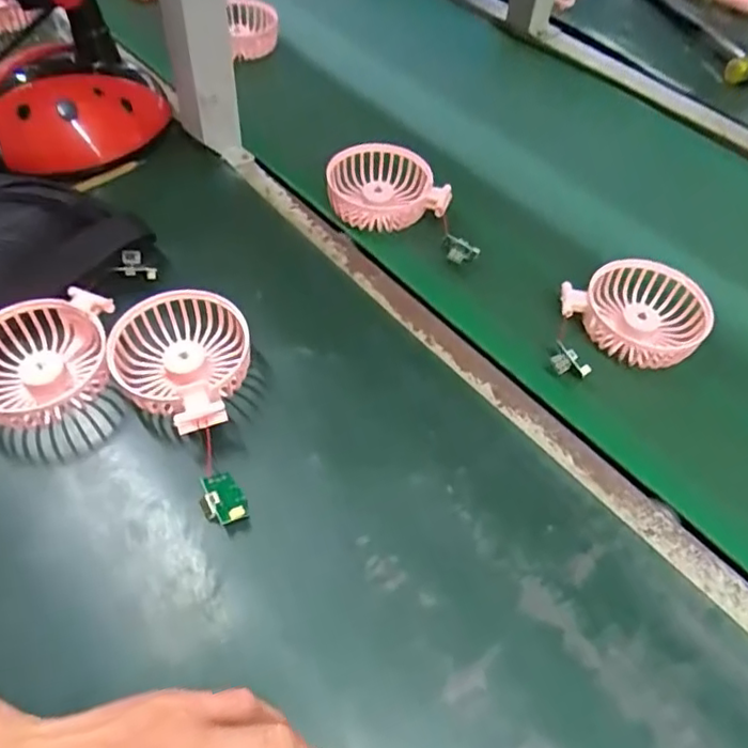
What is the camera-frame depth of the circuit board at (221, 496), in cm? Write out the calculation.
Opposite edges: (224, 472), (224, 526)
True size across the line of sight: about 3.2 cm
Apparent size = 526 - 472 = 54 px
Focal length: about 640 px
Depth = focal length * true size / apparent size = 640 * 3.2 / 54 = 37.9 cm
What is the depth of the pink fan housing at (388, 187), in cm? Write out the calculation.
Opposite edges: (326, 187), (451, 187)
True size across the line of sight: about 10.8 cm
Apparent size = 451 - 326 = 125 px
Depth = focal length * true size / apparent size = 640 * 10.8 / 125 = 55.3 cm
